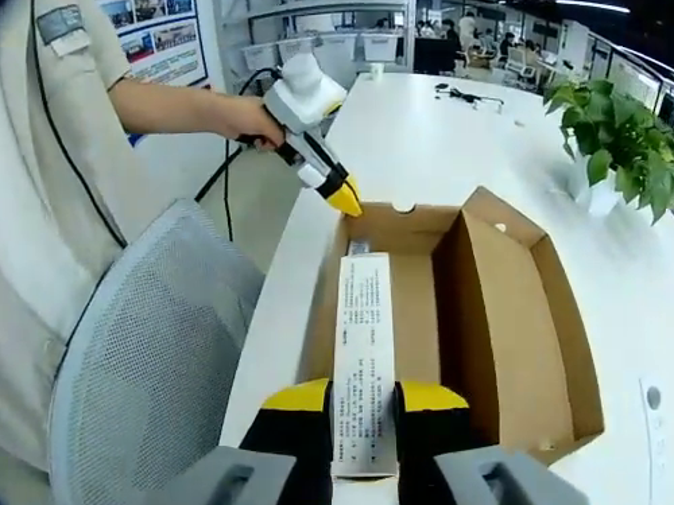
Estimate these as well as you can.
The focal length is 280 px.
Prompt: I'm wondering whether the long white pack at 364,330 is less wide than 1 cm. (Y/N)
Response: N

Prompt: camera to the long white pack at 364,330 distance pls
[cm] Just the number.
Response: 13.2

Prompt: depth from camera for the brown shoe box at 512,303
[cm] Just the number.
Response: 27.9

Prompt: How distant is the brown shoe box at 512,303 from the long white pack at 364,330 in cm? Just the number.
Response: 21.9

